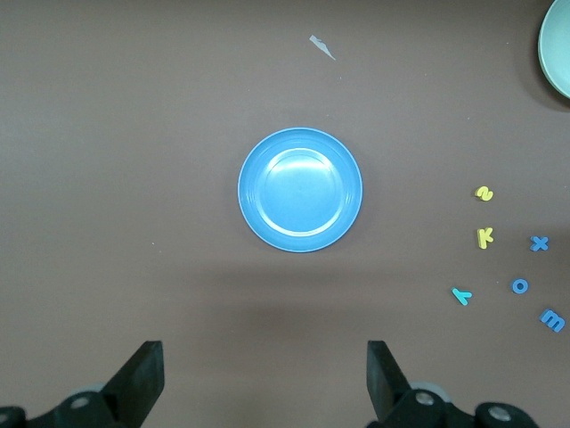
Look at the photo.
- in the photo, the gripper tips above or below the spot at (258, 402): above
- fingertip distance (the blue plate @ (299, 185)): 41.5 cm
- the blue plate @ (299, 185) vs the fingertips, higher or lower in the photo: higher
